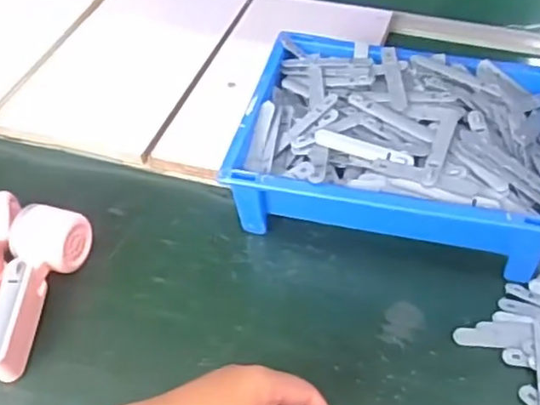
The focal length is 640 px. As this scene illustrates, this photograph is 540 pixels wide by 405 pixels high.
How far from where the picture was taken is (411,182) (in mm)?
552

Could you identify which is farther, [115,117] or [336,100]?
[115,117]

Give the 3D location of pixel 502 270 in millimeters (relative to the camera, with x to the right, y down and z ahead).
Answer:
(216, 64, 579)

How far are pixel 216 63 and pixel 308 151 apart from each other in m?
0.266

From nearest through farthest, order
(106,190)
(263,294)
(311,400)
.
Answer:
1. (311,400)
2. (263,294)
3. (106,190)

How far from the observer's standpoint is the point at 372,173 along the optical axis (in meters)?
0.574

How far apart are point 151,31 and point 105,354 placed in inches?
18.27

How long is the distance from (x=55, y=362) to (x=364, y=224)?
30.6cm

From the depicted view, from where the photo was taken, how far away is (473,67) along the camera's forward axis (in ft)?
2.075

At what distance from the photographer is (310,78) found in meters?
0.664

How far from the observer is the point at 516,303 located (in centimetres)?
55.3

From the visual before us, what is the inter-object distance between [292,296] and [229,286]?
0.204 feet

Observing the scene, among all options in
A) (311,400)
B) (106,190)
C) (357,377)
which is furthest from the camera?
(106,190)

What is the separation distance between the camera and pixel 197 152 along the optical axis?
711mm

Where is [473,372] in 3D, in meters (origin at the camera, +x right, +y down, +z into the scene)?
(0.171, 0.143, 0.519)

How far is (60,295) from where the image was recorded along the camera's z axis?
611 millimetres

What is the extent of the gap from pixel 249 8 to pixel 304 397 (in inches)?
23.89

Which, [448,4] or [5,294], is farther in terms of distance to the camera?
[448,4]

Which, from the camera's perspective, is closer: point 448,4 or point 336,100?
point 336,100

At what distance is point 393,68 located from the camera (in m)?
0.644

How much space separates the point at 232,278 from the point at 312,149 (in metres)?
0.145

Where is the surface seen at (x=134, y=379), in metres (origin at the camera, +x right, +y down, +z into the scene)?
(-0.117, 0.154, 0.552)

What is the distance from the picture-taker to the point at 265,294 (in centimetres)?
59.7
